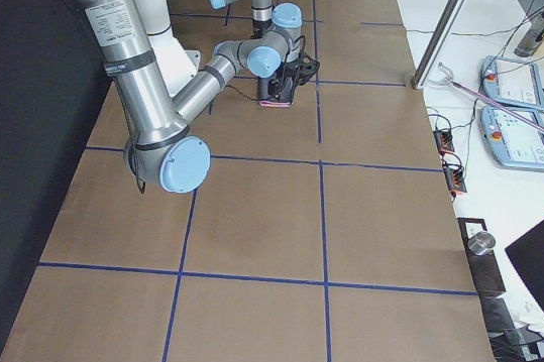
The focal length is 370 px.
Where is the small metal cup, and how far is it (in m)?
(480, 243), 1.078 m
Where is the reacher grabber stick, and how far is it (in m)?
(449, 80), 1.595 m
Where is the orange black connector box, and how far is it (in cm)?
(443, 138), 137.8 cm
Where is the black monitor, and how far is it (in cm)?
(542, 258), 89.0 cm
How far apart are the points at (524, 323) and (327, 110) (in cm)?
87.4
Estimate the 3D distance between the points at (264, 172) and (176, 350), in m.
0.574
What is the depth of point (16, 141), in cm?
103.6
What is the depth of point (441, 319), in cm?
95.2
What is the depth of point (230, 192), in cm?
117.0
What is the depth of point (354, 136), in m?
1.302
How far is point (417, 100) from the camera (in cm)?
140.3
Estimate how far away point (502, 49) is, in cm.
171.6
